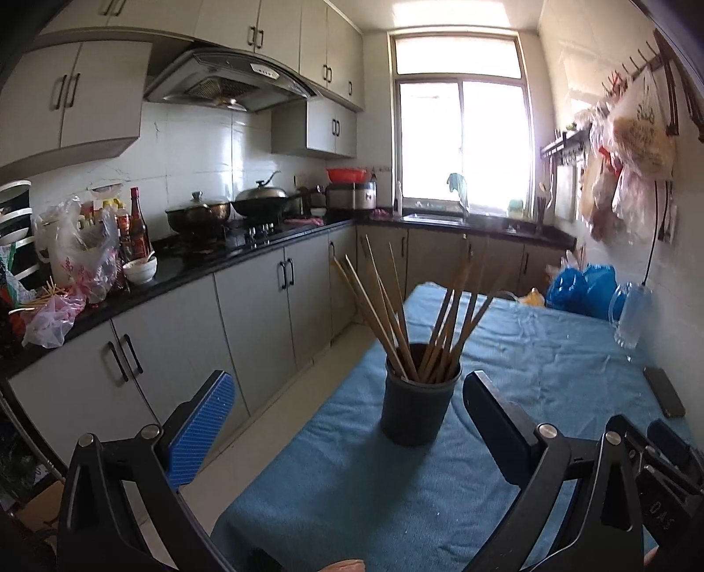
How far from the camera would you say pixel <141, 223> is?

about 688 mm

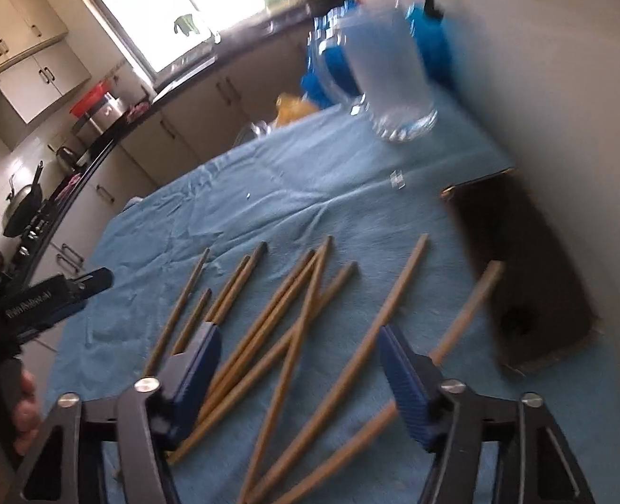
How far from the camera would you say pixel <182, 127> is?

about 1307 mm

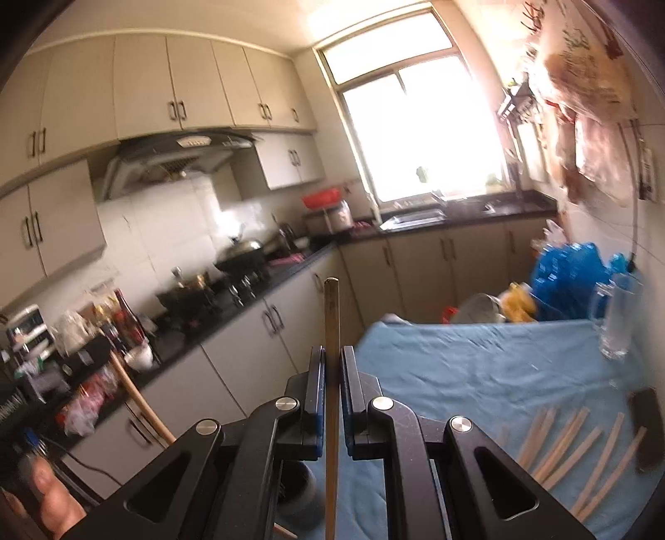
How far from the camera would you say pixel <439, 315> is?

about 1573 mm

